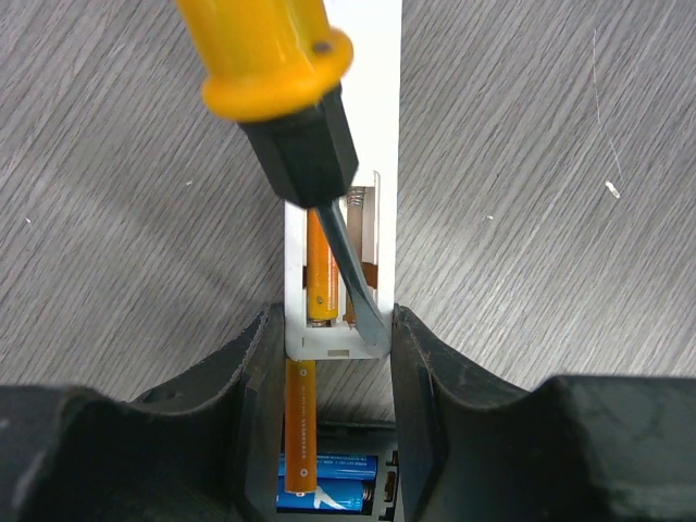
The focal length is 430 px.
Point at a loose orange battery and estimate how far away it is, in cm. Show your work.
Position in the image: (300, 419)
Opposite edges: (301, 361), (301, 493)
Size in pixels = 493 - 361 = 132 px
Actual size ≈ 4.4 cm
Distance = focal length × actual size / size in pixels = 430 × 4.4 / 132 = 14.3 cm
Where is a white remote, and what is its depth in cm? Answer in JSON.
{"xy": [369, 109], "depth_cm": 13.4}
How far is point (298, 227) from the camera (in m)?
0.134
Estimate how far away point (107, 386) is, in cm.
14.5
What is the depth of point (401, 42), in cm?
15.7
